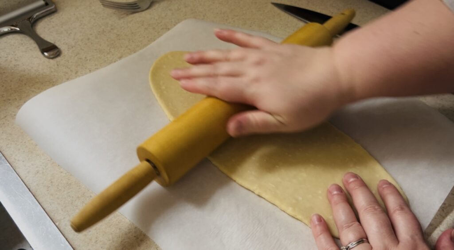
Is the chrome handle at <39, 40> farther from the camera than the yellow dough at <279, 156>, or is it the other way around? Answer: chrome handle
